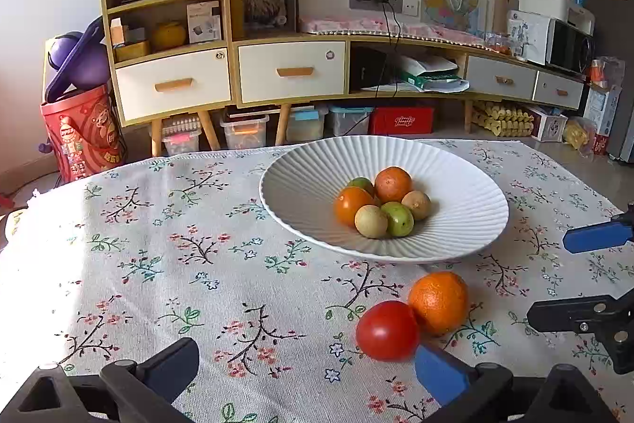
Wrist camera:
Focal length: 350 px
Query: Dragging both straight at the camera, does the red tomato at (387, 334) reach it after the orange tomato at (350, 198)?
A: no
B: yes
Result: A
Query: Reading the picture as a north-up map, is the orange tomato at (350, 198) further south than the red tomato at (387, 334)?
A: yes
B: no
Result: B
